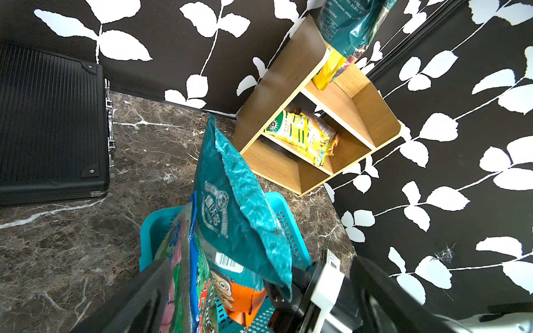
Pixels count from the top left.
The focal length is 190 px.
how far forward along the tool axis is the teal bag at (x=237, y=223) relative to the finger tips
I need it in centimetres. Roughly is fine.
About 8 centimetres.
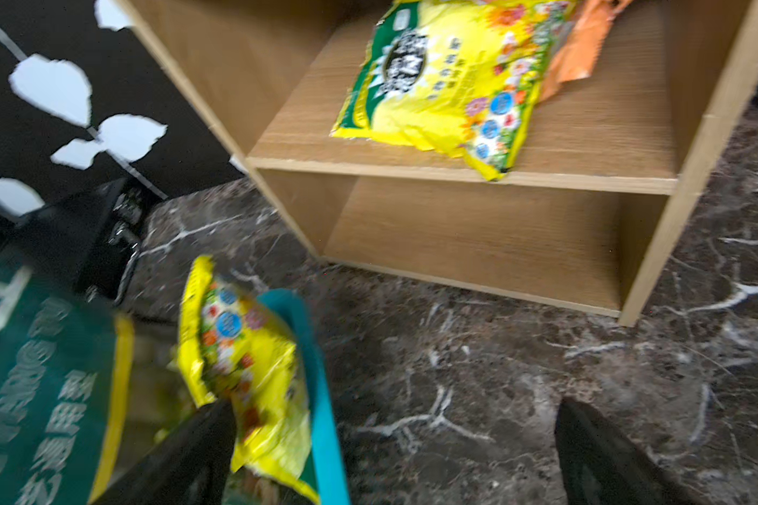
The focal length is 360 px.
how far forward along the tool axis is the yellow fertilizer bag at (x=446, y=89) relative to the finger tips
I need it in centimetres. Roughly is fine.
About 18 centimetres.
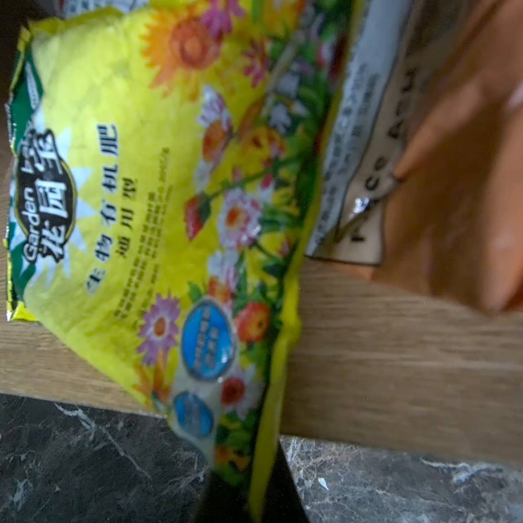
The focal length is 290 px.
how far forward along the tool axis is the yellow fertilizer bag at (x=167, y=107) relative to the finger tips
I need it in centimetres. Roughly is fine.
About 2 centimetres.
